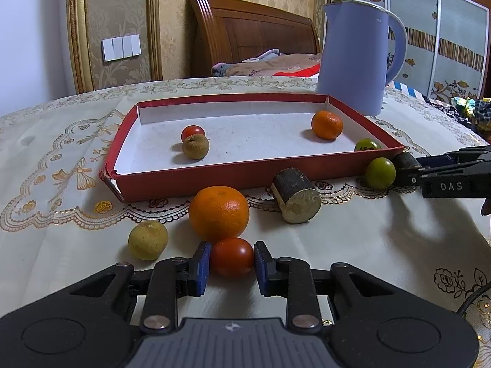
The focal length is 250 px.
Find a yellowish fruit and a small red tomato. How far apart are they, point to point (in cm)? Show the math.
Yellowish fruit: at (148, 238), depth ≈ 15.8 cm
Small red tomato: at (231, 258), depth ≈ 14.1 cm
Offset across the image ≈ 5.5 cm
Depth offset = 15.8 - 14.1 = 1.7 cm
Total distance = √(offset across the image² + depth offset²) = √(5.5² + 1.7²) = 5.8 cm
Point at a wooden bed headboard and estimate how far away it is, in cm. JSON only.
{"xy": [234, 30], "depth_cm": 125.8}
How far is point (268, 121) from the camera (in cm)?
36.7
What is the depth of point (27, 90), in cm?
64.1
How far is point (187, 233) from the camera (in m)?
0.19
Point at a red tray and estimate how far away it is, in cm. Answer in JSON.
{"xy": [259, 134], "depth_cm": 33.1}
